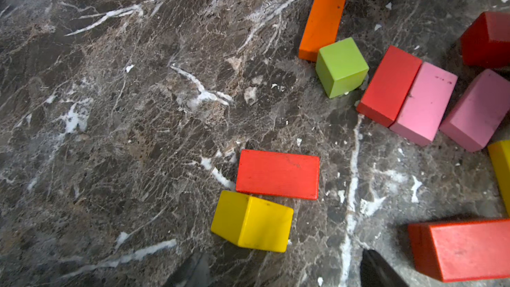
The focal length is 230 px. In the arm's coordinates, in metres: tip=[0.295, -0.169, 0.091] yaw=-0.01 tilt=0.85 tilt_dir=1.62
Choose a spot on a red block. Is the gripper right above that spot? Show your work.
Red block: at (476, 250)
Spot straight below the gripper: (286, 245)
Error right in the image ≈ 0.112 m
Error up in the image ≈ -0.001 m
Image right, in the arm's axes = (cos(yaw), sin(yaw)) = (cos(-0.01), sin(-0.01)) = (1.000, -0.010)
Image up, in the arm's axes = (-sin(yaw), cos(yaw)) = (0.010, 1.000)
Move = error right × image right + error up × image up = 0.112 × (1.000, -0.010) + (-0.001) × (0.010, 1.000) = (0.112, -0.002) m
Target = tip + move = (0.295, -0.169) + (0.112, -0.002) = (0.407, -0.171) m
Length of the move = √(0.112² + (-0.002)²) = 0.112 m
Lined up (within 0.02 m)? 0.112 ≥ 0.02, so no
